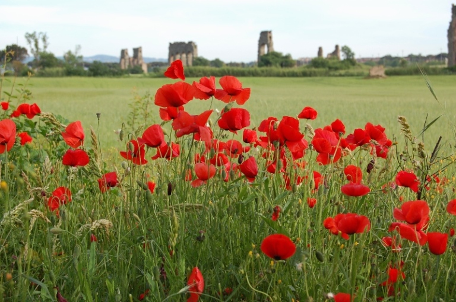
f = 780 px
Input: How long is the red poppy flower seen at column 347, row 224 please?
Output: 0.3 feet
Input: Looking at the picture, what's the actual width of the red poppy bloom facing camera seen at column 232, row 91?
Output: 0.2 feet
